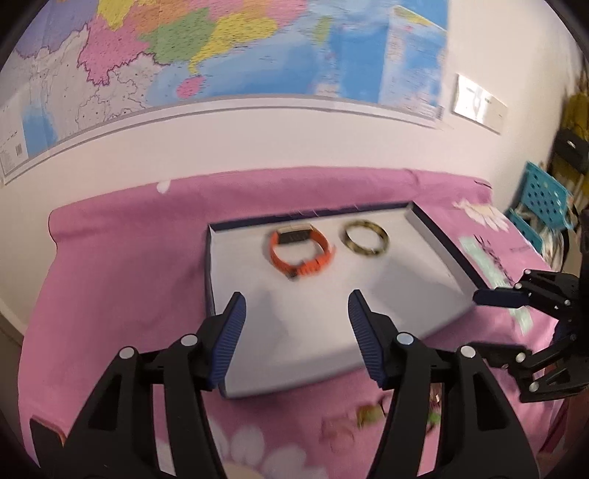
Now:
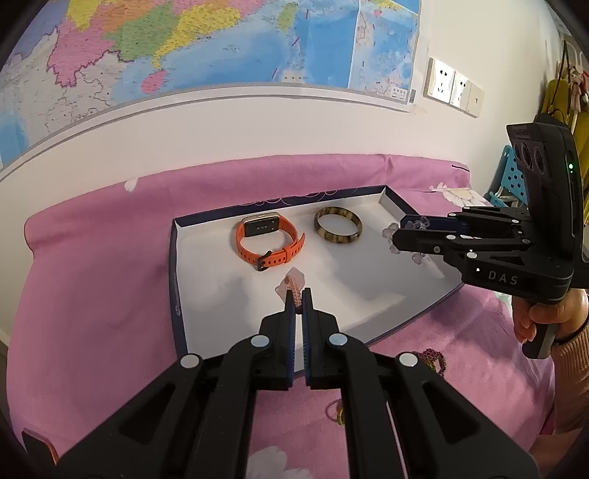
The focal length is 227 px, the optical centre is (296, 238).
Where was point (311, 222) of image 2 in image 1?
[341, 234]
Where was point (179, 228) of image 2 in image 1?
[213, 233]
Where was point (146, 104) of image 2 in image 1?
[181, 109]
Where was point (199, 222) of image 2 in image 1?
[232, 228]
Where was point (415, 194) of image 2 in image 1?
[439, 210]
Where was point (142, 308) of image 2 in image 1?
[173, 308]
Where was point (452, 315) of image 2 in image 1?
[467, 329]
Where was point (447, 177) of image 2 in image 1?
[470, 193]
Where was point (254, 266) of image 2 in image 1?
[286, 274]
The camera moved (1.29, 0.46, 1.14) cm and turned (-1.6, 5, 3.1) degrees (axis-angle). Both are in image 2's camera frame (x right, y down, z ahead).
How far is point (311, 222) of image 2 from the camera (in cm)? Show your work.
Same point in image 1: (341, 234)
Lens distortion: small
With the camera's turn undone = (341, 234) rotated by (1.6, -5, -3.1) degrees = (320, 226)
Parallax in x = 320 - 311 = 9 px, too small to triangulate
Estimated depth ≈ 28.2 cm
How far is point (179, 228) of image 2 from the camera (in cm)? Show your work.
Same point in image 1: (213, 233)
Lens distortion: too large to triangulate
Estimated depth ≈ 23.2 cm
